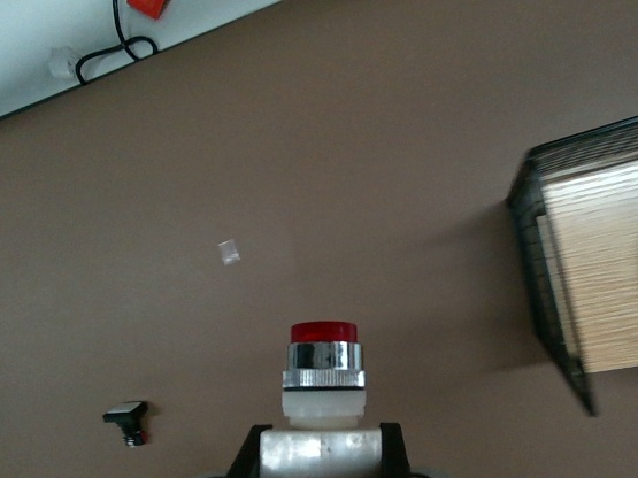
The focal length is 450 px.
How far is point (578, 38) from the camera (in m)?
0.45
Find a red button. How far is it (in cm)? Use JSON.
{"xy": [310, 332], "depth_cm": 15.7}
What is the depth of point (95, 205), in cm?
63.9
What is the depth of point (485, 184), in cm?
49.0
